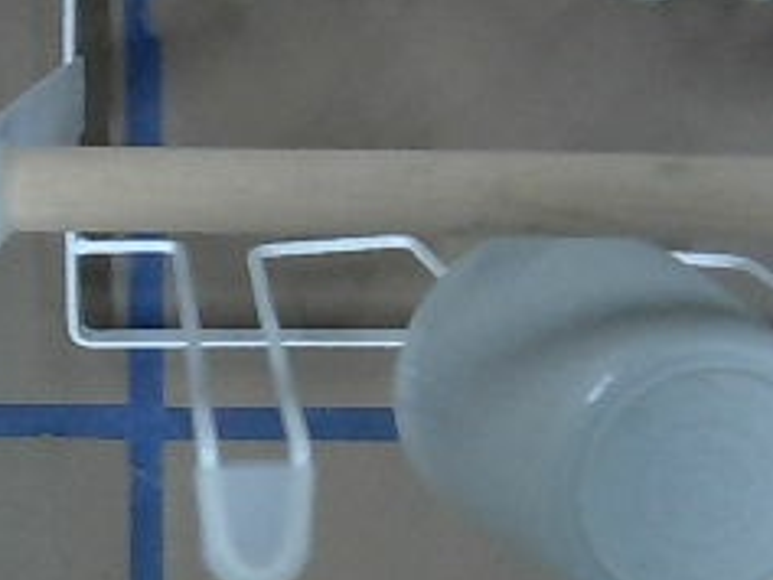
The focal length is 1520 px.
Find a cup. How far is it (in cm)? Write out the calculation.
Location: (591, 402)
Edges: (532, 557), (725, 291)
Size in pixels = √((725 - 532)² + (557 - 291)²) = 329 px
Real size ≈ 5.9 cm
Depth = focal length · real size / size in pixels = 1520 · 5.9 / 329 = 27.3 cm
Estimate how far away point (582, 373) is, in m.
0.266
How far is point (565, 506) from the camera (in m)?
0.264
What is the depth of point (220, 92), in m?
0.406
